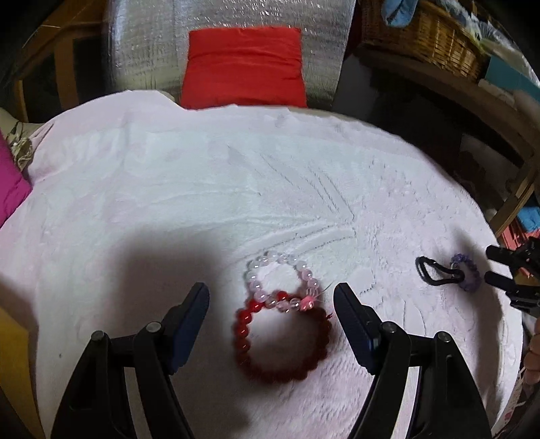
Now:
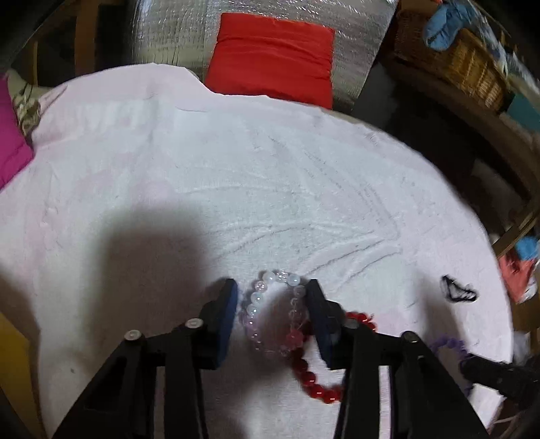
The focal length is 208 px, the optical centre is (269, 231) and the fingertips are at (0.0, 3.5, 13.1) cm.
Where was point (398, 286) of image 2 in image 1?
[346, 271]
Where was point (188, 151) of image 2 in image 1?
[152, 170]
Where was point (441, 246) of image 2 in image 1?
[417, 226]
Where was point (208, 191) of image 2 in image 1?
[163, 202]
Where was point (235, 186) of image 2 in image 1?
[186, 195]
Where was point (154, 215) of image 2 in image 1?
[120, 228]
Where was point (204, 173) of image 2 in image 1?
[163, 187]
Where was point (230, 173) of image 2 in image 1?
[185, 184]
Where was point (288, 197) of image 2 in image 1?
[232, 197]
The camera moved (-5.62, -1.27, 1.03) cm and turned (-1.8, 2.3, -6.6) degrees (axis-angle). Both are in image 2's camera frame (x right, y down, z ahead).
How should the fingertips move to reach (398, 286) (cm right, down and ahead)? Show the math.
In image 1: (346, 271)
Lens distortion: too large to triangulate
Depth by eye ≈ 14.6 cm
Right of the camera ≈ 10.8 cm
Down from the camera ≈ 4.6 cm
Offset = (right, down, depth) − fingertips = (10.8, 4.6, 14.6) − (0.0, 3.5, 13.1) = (10.8, 1.1, 1.5) cm
Between the fingers? no
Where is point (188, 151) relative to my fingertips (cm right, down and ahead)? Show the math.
In image 1: (152, 170)
Lens distortion: too large to triangulate
Depth by eye ≈ 20.4 cm
Right of the camera ≈ -8.9 cm
Down from the camera ≈ -8.8 cm
Offset = (right, down, depth) − fingertips = (-8.9, -8.8, 20.4) − (0.0, 3.5, 13.1) = (-8.9, -12.3, 7.3) cm
Between the fingers? no
